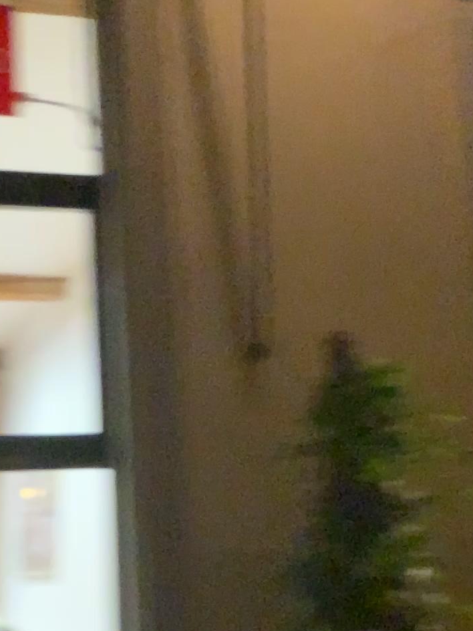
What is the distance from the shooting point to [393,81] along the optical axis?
3.68 meters

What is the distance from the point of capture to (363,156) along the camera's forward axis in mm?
3602

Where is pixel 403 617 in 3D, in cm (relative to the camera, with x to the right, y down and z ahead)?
(44, 80, 284)

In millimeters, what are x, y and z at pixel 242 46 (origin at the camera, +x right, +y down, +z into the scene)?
(22, -879, 3551)

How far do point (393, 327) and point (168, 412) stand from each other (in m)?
0.78

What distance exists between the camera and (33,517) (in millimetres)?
3188

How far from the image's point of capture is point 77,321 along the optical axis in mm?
3259

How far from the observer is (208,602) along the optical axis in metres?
3.14

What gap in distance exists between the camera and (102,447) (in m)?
3.21

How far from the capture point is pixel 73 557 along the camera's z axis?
320 cm

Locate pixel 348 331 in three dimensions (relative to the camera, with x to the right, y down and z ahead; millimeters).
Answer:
(354, 52, 3407)

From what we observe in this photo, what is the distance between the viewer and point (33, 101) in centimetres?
343

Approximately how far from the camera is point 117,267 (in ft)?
11.0

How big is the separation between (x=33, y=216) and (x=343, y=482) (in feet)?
4.07
